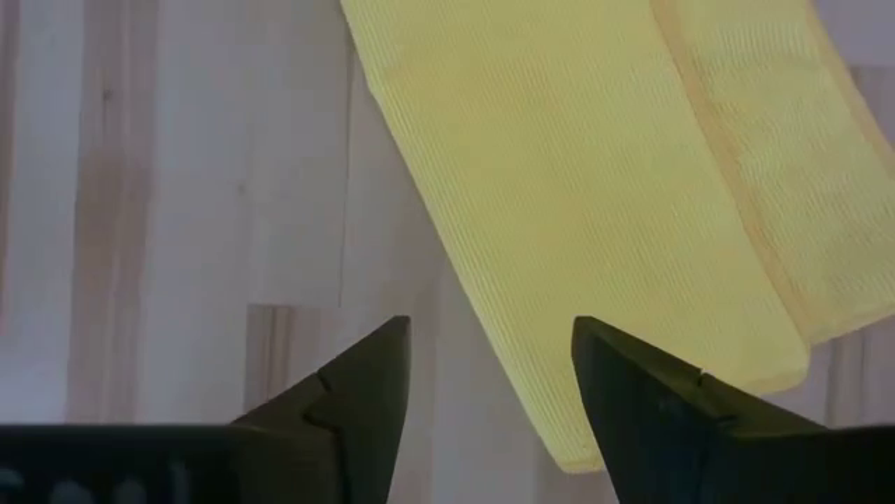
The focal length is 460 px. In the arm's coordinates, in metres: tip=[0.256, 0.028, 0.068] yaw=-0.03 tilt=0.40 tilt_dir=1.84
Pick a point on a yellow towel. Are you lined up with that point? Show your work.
Yellow towel: at (645, 147)
Going straight down, the gripper lands at: (498, 304)
Offset right in the image ~ 0.058 m
Offset up in the image ~ 0.064 m
Image right, in the arm's axes = (cos(yaw), sin(yaw)) = (cos(-0.03), sin(-0.03)) = (1.000, -0.030)
Image up, in the arm's axes = (-sin(yaw), cos(yaw)) = (0.030, 1.000)
Move = offset right * image right + offset up * image up = 0.058 * (1.000, -0.030) + 0.064 * (0.030, 1.000) = (0.060, 0.062) m
Target = tip + move = (0.256, 0.028) + (0.060, 0.062) = (0.316, 0.090) m
Length of the move = sqrt(0.060**2 + 0.062**2) = 0.086 m
Lined up (within 0.02 m)? 0.086 >= 0.02, so no
